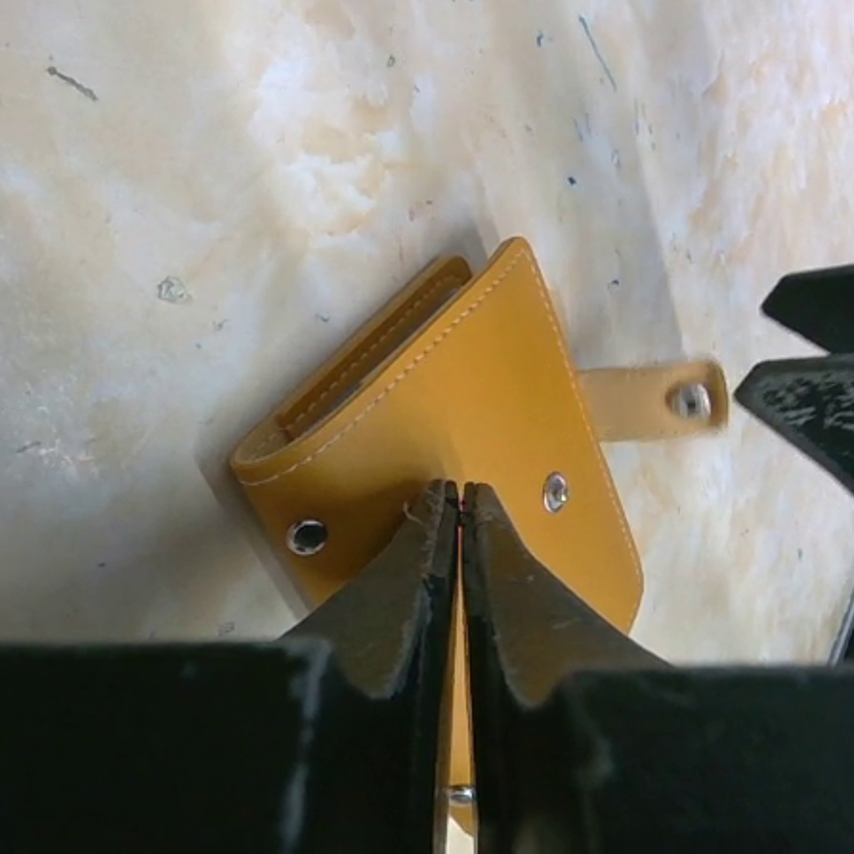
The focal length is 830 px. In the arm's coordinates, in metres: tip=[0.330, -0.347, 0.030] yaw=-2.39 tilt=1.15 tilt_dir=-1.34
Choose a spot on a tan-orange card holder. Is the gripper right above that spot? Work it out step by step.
Tan-orange card holder: pixel (451, 396)
Going straight down, the gripper lands at: (380, 496)
Gap right in the picture ≈ 0.002 m
Gap up in the picture ≈ 0.020 m
Picture right, in the arm's axes = (cos(yaw), sin(yaw)) = (cos(-2.39), sin(-2.39)) = (-0.731, -0.683)
Picture up, in the arm's axes = (-sin(yaw), cos(yaw)) = (0.683, -0.731)
Move = gap right × picture right + gap up × picture up = 0.002 × (-0.731, -0.683) + 0.020 × (0.683, -0.731) = (0.012, -0.016) m
Target = tip + move = (0.330, -0.347) + (0.012, -0.016) = (0.342, -0.363) m
Distance to move = √(0.012² + (-0.016)²) = 0.02000 m
Lined up (within 0.02 m)? 0.02000 ≥ 0.02, so no
